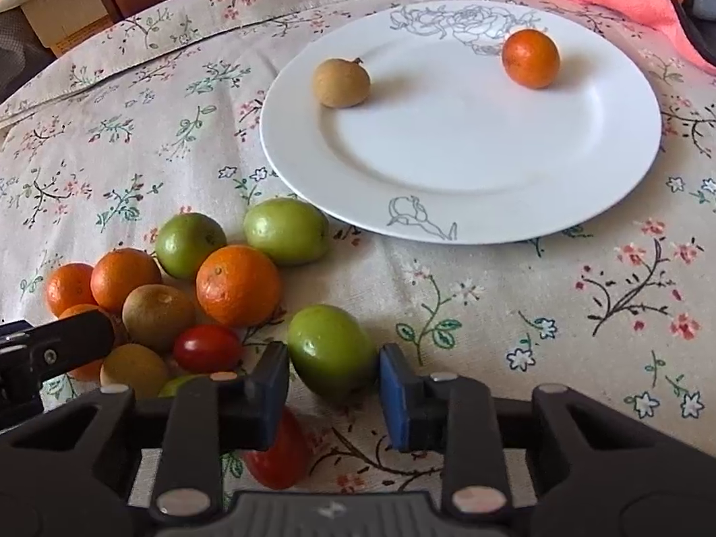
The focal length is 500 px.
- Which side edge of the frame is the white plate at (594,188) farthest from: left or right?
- Left.
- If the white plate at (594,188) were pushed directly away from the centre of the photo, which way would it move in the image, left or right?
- Right.
